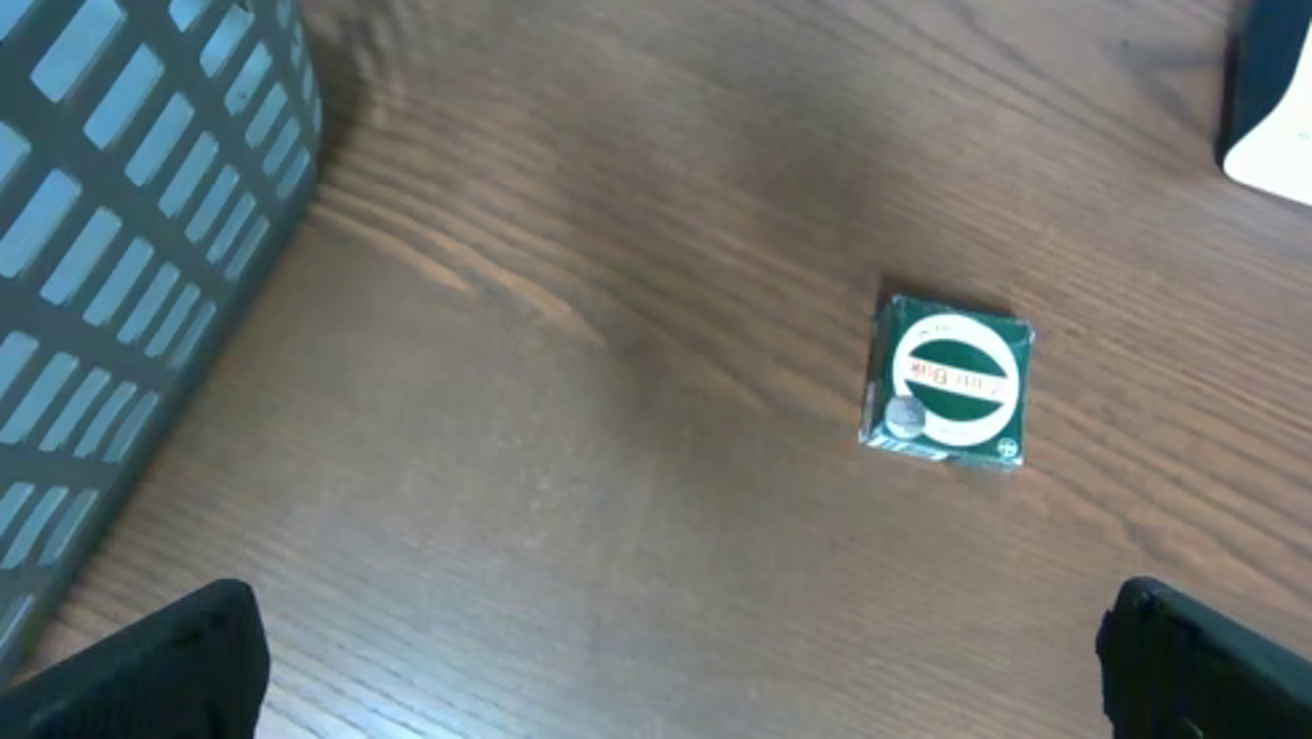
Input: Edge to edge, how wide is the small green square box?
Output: 0.066 m
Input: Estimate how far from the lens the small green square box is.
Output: 0.363 m
